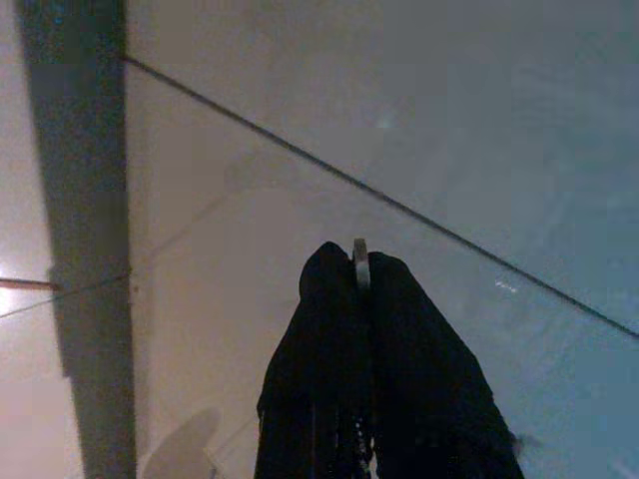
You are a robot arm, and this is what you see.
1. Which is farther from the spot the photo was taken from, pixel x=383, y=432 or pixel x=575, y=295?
pixel x=575, y=295
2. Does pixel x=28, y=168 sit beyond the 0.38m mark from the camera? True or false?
true
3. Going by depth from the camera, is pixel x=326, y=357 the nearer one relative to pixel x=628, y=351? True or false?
true
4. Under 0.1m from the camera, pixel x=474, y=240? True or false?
false
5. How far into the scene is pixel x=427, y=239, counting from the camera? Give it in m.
0.307
